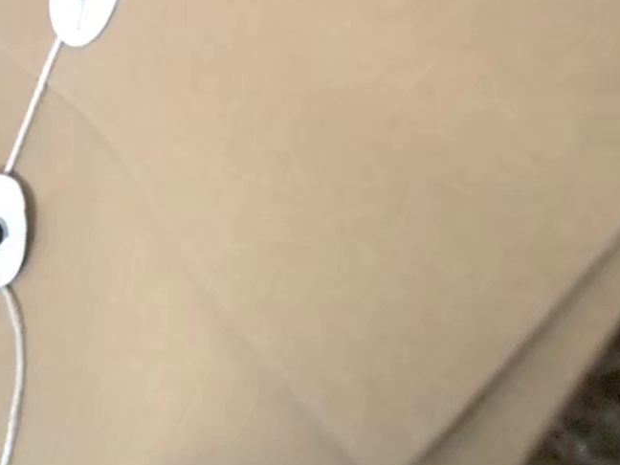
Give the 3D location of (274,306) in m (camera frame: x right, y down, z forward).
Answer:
(-0.006, 0.011, 0.103)

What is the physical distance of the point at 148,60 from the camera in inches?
4.82

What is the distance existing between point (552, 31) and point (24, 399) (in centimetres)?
12.2

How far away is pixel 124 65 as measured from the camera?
0.126 meters

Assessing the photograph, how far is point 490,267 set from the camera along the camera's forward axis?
87 millimetres

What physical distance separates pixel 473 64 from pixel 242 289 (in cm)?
4.7

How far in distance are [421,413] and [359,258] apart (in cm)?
2.2

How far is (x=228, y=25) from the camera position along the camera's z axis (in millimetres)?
113

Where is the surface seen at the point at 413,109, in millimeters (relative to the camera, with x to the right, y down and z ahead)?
(14, -16, 94)

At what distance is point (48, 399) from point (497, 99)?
104mm

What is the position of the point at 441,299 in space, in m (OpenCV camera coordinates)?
(0.017, 0.008, 0.090)

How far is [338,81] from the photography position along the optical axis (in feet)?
0.330

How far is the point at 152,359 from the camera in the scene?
4.53 inches

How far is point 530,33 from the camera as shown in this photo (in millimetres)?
87

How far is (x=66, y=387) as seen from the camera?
0.421 ft

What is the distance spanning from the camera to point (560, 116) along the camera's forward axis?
0.277 ft

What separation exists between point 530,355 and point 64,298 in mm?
92
